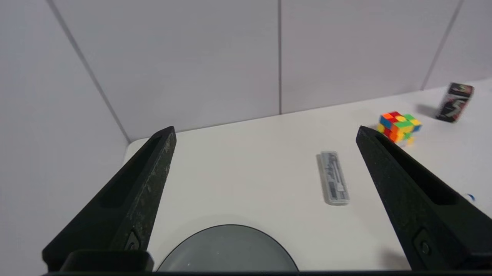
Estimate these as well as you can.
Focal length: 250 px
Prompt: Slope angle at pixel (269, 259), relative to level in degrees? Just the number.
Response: 17

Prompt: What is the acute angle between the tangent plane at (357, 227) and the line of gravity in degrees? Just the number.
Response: 90

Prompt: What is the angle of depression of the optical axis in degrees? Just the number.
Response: 43

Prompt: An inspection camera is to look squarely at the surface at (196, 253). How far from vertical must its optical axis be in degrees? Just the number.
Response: 16

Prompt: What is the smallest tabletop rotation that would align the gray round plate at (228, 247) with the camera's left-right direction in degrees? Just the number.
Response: 2

